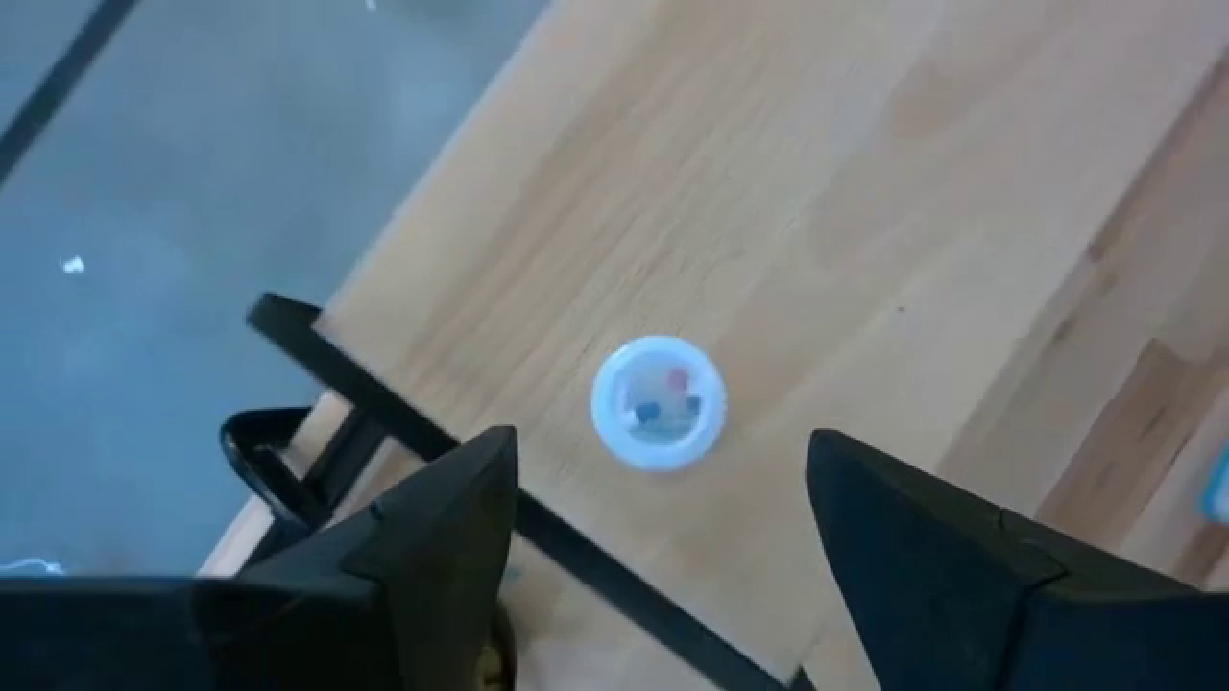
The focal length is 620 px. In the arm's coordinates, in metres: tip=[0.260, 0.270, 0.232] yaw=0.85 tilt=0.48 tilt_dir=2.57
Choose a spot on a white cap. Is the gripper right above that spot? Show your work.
White cap: at (659, 386)
Spot straight below the gripper: (675, 446)
Offset right in the image ≈ -0.004 m
Offset up in the image ≈ 0.019 m
Image right, in the arm's axes = (cos(yaw), sin(yaw)) = (cos(0.85), sin(0.85)) = (0.660, 0.751)
Image up, in the arm's axes = (-sin(yaw), cos(yaw)) = (-0.751, 0.660)
Move = offset right × image right + offset up × image up = -0.004 × (0.660, 0.751) + 0.019 × (-0.751, 0.660) = (-0.017, 0.010) m
Goal = tip + move = (0.260, 0.270) + (-0.017, 0.010) = (0.243, 0.280) m
Distance to move = √((-0.017)² + 0.010²) = 0.01972 m
Lined up (within 0.02 m)? 0.01972 < 0.02, so yes
